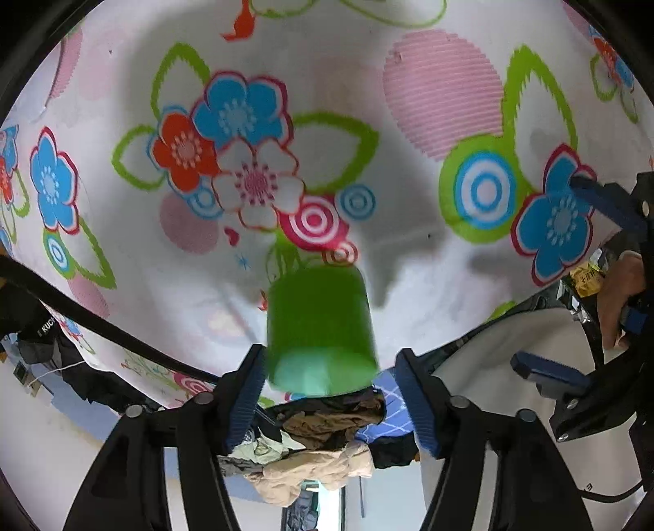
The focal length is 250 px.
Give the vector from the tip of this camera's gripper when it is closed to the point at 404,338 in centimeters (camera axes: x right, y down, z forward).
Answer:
(5.1, 0.1, 3.0)

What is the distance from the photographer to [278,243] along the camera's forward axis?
11.9cm

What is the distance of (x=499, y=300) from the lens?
0.453ft

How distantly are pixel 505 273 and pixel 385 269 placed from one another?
78mm

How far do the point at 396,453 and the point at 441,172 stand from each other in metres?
1.353

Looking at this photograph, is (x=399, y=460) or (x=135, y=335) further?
(x=399, y=460)

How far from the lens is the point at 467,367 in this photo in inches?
11.96

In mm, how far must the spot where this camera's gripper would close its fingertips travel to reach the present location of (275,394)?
116

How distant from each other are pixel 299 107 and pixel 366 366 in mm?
106

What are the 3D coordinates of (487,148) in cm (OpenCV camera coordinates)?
(7.1, -6.1, 8.3)

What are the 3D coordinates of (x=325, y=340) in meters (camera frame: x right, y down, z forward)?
(-0.002, 0.020, 0.089)

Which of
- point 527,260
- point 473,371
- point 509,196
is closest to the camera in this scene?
point 509,196

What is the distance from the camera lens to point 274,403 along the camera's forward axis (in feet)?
0.736

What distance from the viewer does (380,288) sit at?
0.134 metres

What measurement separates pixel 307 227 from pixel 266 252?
0.025 m

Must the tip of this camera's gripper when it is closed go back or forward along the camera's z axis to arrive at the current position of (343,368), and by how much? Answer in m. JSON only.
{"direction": "back", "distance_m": 0.036}

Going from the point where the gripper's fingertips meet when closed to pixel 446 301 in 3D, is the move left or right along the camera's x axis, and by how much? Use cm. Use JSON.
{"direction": "right", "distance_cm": 7.1}

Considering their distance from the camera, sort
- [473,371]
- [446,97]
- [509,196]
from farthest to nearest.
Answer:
[473,371], [509,196], [446,97]

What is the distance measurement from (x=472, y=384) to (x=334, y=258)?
0.280 m

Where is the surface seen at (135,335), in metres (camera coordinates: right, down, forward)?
(-0.174, 0.045, 0.174)

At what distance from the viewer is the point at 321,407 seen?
0.721 metres

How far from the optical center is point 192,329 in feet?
0.530

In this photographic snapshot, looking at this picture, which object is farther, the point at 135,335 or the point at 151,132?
the point at 135,335

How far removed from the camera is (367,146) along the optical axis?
0.089 meters

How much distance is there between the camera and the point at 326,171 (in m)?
0.097

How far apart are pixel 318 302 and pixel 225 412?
52 mm

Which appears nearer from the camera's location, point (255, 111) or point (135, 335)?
point (255, 111)
